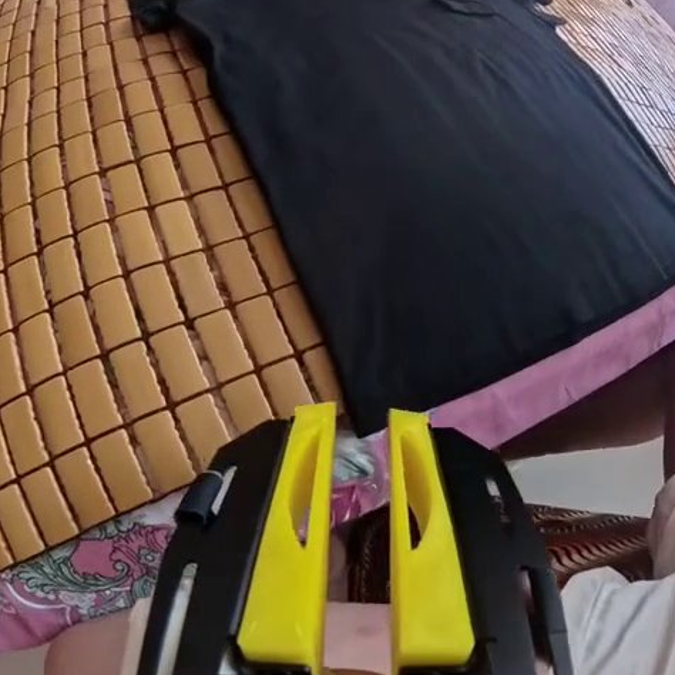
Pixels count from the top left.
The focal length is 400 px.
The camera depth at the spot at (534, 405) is 0.260 m.
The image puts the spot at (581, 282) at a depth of 0.274 m.
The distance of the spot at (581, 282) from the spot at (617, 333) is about 0.058 m.
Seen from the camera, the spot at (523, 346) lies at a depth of 0.245 m.
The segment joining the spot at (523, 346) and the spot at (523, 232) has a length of 0.090 m.
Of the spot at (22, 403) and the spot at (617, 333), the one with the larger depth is the spot at (617, 333).
